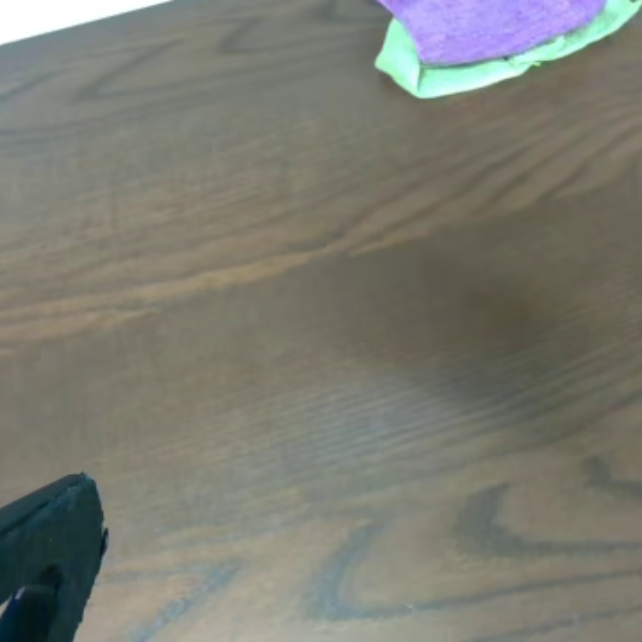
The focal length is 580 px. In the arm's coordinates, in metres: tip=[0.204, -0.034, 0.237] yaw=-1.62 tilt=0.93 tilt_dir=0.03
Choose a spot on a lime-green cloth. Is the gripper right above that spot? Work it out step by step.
Lime-green cloth: at (432, 81)
Where the gripper would land: (430, 599)
Gap right in the image ≈ 0.017 m
Gap up in the image ≈ 0.382 m
Image right, in the arm's axes = (cos(yaw), sin(yaw)) = (cos(-1.62), sin(-1.62)) = (-0.049, -0.999)
Image up, in the arm's axes = (-sin(yaw), cos(yaw)) = (0.999, -0.049)
Move = gap right × image right + gap up × image up = 0.017 × (-0.049, -0.999) + 0.382 × (0.999, -0.049) = (0.381, -0.036) m
Goal = tip + move = (0.204, -0.034) + (0.381, -0.036) = (0.585, -0.070) m
Length of the move = √(0.381² + (-0.036)²) = 0.383 m
Lined up (within 0.02 m)? 0.383 ≥ 0.02, so no
